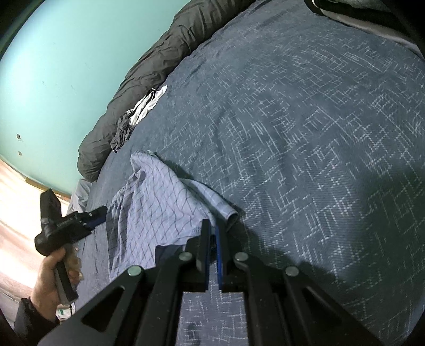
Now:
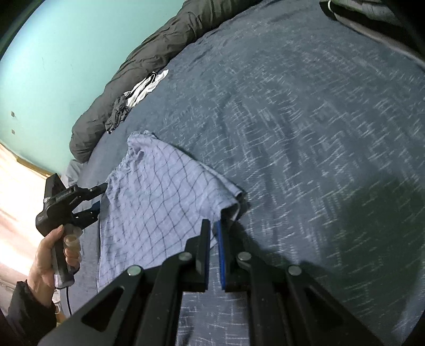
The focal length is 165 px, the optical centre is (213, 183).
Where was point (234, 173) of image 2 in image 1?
[231, 192]
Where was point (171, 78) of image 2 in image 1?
[169, 95]
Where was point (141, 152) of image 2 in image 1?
[142, 173]
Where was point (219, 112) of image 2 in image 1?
[215, 129]
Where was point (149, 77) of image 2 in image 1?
[149, 94]
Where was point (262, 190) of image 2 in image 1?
[258, 208]
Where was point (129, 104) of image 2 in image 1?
[132, 123]
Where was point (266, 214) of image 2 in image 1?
[263, 232]
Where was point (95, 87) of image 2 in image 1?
[97, 107]
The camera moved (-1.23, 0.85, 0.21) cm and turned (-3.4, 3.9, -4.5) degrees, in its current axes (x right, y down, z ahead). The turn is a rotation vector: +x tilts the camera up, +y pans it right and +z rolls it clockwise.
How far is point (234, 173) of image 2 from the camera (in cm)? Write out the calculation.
Same point in image 1: (231, 192)
Lens distortion: small
Without the rotation = (231, 192) rotated by (3.4, -3.9, 4.5) degrees = (219, 183)
Disparity in x = 219 - 234 = -15 px
Pixels from centre = 219 - 213 = 6 px
Depth = (focal length * move right - pixels from centre * move ahead) / disparity = (165 * (-1.23) - 6 * 0.21) / (-15) = (-202.95 - 1.26) / (-15) = -204.21 / (-15) = 13.6 cm
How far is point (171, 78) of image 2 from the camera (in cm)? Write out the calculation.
Same point in image 1: (169, 95)
Lens distortion: too large to triangulate
Depth ≈ 40.1 cm
